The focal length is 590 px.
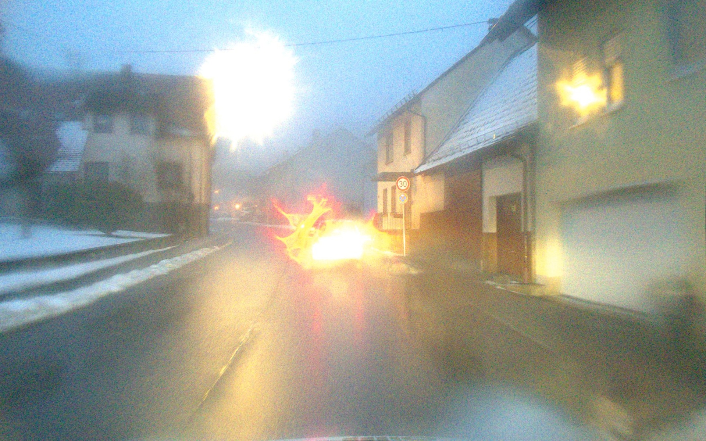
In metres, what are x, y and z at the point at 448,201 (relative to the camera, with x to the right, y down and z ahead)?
(3.23, -0.53, 21.32)

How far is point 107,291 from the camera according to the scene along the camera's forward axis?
12051mm

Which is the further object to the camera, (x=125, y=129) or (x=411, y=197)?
(x=125, y=129)

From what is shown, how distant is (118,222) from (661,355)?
22.9 metres

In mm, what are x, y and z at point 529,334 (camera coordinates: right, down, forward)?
(2275, 1491, 7922)

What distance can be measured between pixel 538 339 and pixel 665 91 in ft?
15.1

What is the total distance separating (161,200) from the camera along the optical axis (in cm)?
3352

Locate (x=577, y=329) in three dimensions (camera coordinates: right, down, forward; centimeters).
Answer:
(314, 154, 852)

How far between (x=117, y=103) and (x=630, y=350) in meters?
32.6

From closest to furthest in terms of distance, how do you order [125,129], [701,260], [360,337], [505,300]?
[360,337], [701,260], [505,300], [125,129]

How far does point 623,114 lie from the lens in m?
10.6

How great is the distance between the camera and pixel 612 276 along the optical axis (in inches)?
461

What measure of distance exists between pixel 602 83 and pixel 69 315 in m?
10.3

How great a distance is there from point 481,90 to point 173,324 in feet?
64.5

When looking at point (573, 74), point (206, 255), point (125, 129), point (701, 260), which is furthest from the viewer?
point (125, 129)

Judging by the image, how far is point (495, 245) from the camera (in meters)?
17.5

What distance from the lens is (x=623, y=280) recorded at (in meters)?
11.4

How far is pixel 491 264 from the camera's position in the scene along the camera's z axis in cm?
1755

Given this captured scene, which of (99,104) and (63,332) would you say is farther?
(99,104)

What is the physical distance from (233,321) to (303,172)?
5652cm

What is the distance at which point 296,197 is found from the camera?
64671 millimetres

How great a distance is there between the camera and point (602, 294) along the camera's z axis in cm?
1207

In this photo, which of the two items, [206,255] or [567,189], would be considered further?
[206,255]
